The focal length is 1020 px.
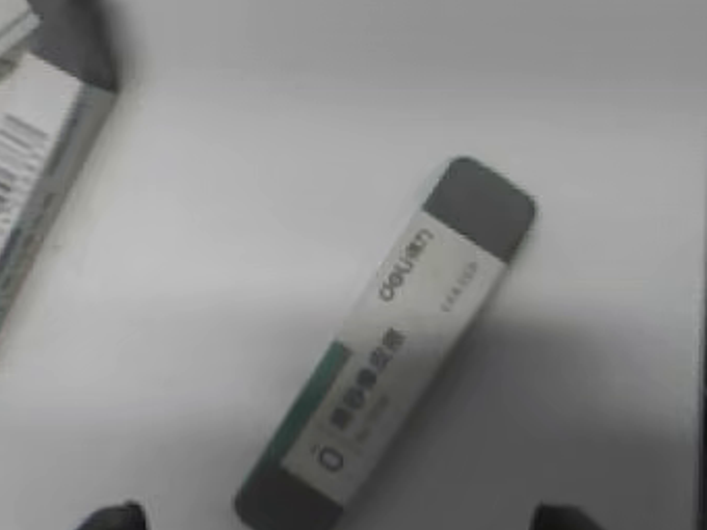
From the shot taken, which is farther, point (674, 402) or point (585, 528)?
point (674, 402)

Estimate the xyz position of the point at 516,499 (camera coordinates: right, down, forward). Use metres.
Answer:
(0.026, 0.037, 0.160)

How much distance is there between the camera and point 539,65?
0.158 metres

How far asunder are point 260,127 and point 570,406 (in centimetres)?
6.5

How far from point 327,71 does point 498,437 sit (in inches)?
2.48

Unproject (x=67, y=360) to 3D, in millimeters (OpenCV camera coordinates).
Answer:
(-47, 16, 165)

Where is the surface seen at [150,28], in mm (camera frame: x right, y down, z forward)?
(-32, -37, 162)

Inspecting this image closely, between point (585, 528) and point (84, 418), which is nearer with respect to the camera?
point (585, 528)

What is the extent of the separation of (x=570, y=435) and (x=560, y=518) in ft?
0.156

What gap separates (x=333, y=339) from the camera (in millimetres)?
152

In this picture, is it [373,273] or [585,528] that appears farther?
[373,273]

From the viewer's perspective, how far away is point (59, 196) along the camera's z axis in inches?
6.34

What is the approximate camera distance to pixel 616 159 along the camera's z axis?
15.7 centimetres

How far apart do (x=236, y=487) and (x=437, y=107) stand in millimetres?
68

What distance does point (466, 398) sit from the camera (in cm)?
16.0

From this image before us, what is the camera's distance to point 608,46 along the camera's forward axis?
0.157 meters

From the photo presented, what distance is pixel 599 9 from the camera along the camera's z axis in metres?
0.157

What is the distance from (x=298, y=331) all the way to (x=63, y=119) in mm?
48

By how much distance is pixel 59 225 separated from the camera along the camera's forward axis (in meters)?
0.164

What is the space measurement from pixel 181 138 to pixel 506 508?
0.078 metres

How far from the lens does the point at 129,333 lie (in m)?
0.164
